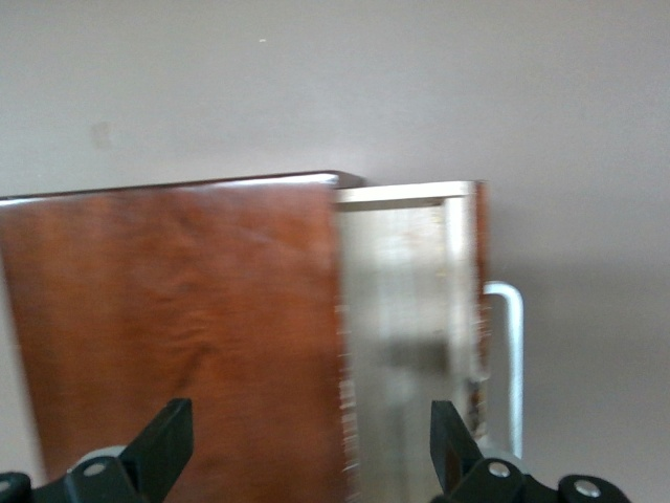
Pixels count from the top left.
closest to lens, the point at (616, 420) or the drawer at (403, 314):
the drawer at (403, 314)
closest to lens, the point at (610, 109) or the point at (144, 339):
the point at (144, 339)
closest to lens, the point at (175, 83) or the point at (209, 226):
the point at (209, 226)
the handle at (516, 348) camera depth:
45.8 cm
